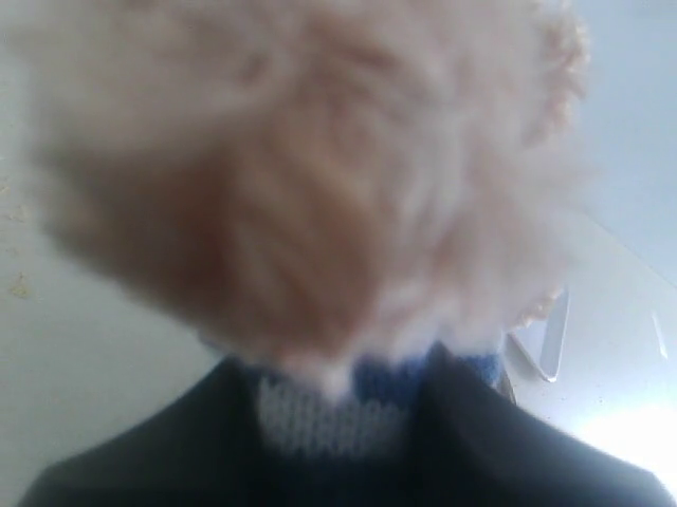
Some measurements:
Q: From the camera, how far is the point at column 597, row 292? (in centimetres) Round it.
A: 78 cm.
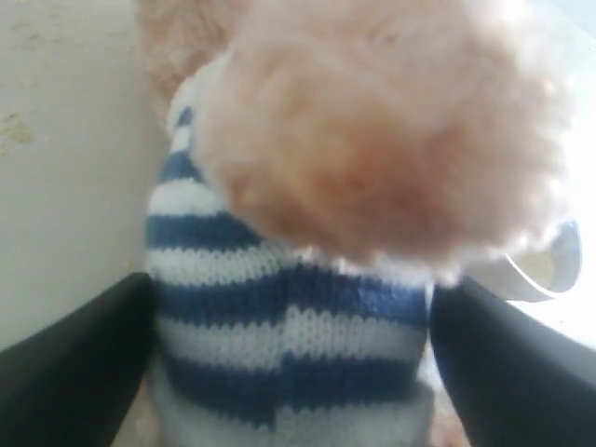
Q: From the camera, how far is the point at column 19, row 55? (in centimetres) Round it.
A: 17 cm.
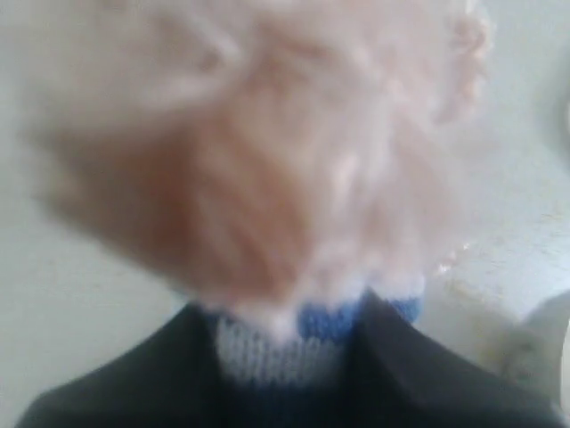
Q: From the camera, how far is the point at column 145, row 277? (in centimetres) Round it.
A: 22 cm.
